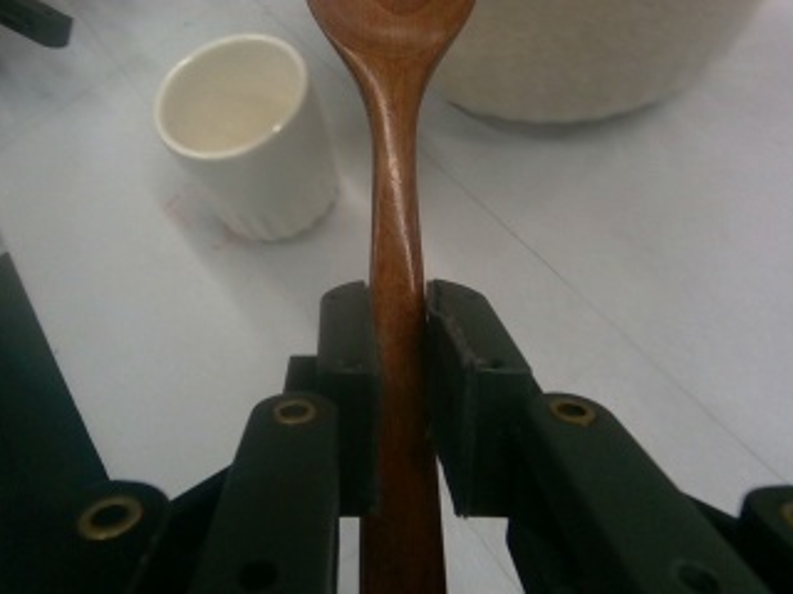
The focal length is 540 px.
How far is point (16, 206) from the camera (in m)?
0.299
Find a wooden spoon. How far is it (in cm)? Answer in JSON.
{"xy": [390, 35], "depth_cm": 12.0}
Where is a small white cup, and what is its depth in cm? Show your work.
Pixel: (236, 105)
Edges: (213, 44), (278, 239)
Span in pixels = √((278 - 213)² + (239 - 44)²) = 206 px
Physical span ≈ 8.5 cm
Distance from the camera = focal length × physical span / span in pixels = 540 × 8.5 / 206 = 22.3 cm
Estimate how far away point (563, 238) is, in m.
0.229
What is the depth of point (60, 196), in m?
0.296
